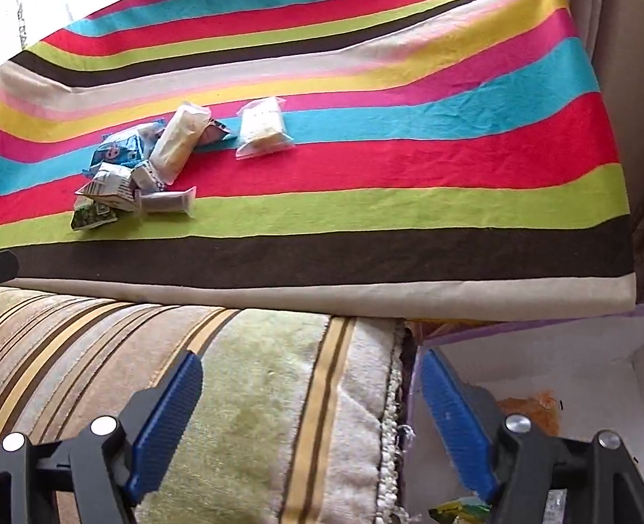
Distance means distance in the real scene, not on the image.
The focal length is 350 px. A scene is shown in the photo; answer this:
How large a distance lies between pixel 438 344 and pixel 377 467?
0.102 m

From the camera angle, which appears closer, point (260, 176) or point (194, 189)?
point (194, 189)

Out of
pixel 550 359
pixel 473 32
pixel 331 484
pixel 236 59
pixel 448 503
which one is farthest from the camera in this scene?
pixel 236 59

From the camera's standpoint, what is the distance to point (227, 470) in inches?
4.36

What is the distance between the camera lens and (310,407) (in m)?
0.146

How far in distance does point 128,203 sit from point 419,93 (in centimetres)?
31.8

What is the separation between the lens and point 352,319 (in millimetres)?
214

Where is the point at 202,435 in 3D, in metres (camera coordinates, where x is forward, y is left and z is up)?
(0.121, 0.047, -0.069)

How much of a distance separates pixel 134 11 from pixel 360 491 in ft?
2.718

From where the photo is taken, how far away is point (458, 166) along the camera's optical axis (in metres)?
0.274

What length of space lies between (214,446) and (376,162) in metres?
0.244

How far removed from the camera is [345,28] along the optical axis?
17.92 inches

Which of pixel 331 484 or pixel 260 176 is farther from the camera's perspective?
pixel 260 176

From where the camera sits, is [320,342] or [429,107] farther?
[429,107]

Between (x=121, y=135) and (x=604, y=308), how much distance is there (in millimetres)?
462

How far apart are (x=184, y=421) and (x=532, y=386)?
1.039ft

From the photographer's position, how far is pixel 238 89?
0.410m

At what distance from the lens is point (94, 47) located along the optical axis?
19.44 inches

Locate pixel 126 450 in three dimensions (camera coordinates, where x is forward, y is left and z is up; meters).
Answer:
(0.064, 0.046, -0.045)

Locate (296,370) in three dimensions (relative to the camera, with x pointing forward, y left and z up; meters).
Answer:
(0.162, 0.012, -0.052)

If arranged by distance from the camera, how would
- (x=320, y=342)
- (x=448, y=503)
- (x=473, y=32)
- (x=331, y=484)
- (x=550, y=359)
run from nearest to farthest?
(x=331, y=484)
(x=320, y=342)
(x=448, y=503)
(x=550, y=359)
(x=473, y=32)

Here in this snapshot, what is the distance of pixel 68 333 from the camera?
0.166 meters

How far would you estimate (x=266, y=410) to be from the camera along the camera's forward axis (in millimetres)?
137
